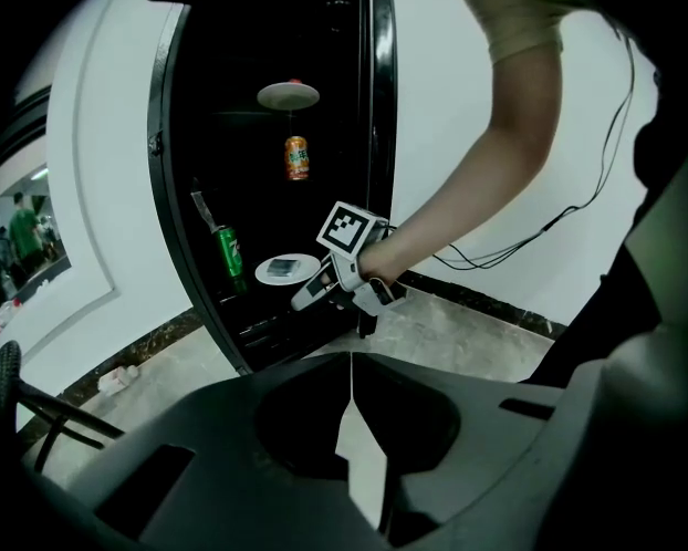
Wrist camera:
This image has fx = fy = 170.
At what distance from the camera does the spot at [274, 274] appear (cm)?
34.3 centimeters
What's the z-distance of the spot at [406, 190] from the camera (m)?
0.611 meters
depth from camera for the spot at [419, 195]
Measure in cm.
58.6 centimeters
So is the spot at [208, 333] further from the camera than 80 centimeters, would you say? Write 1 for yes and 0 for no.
0
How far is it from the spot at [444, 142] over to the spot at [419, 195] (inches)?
8.7 inches
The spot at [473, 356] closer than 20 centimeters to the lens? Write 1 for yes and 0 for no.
0
